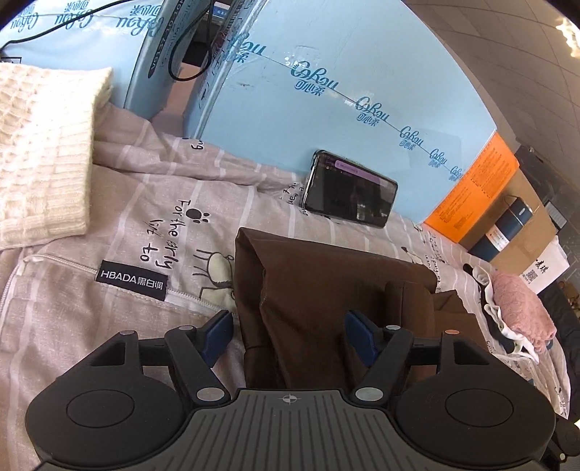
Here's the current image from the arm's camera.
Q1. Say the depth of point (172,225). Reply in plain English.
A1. I'd estimate 18.6cm.

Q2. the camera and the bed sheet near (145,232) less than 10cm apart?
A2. no

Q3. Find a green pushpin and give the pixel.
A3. I don't see any green pushpin in this image.

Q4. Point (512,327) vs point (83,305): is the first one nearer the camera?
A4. no

